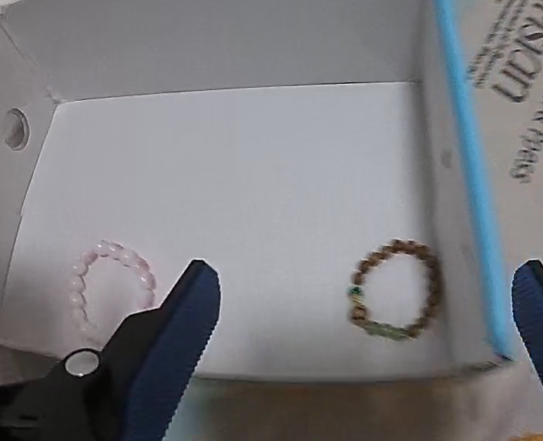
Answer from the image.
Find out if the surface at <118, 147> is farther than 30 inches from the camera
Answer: No.
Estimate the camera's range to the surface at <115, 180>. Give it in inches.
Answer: About 14.1 inches.
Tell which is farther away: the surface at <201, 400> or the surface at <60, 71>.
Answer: The surface at <60, 71>.
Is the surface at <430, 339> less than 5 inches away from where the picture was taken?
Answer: No.
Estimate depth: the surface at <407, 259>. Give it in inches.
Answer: About 11.2 inches.
